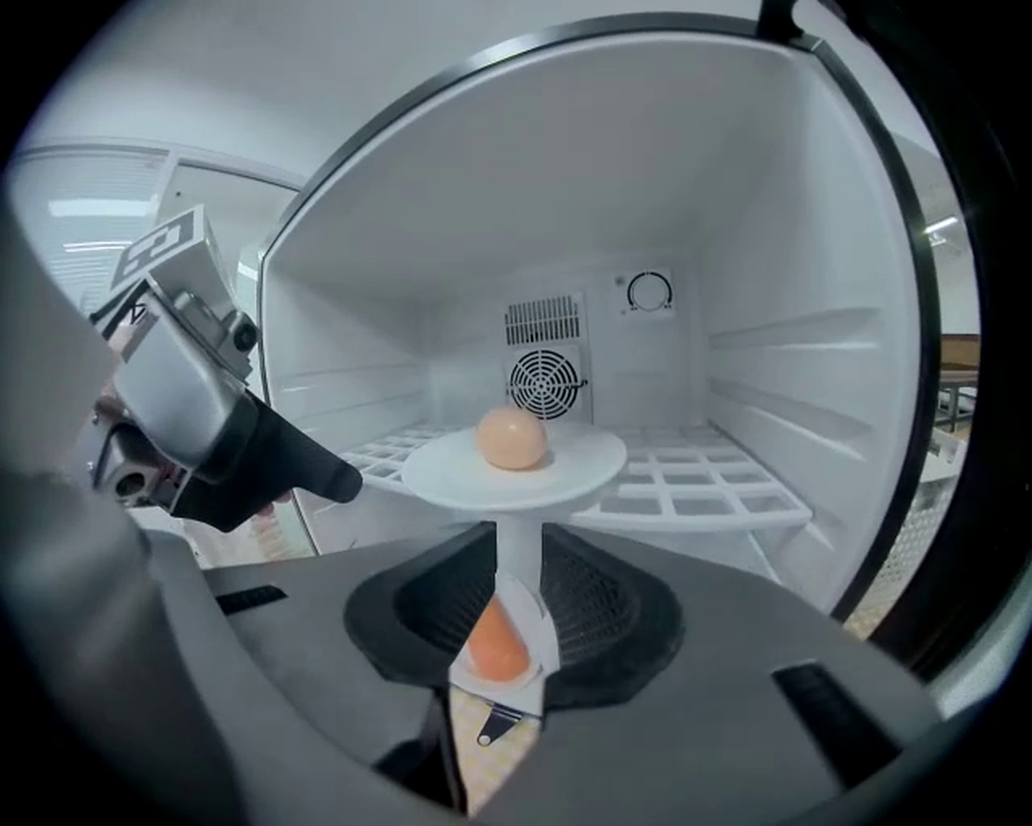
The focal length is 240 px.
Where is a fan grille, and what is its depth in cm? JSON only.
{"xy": [540, 383], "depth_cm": 27.0}
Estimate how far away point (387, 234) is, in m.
0.15
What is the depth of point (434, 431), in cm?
28.7
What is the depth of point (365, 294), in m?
0.24
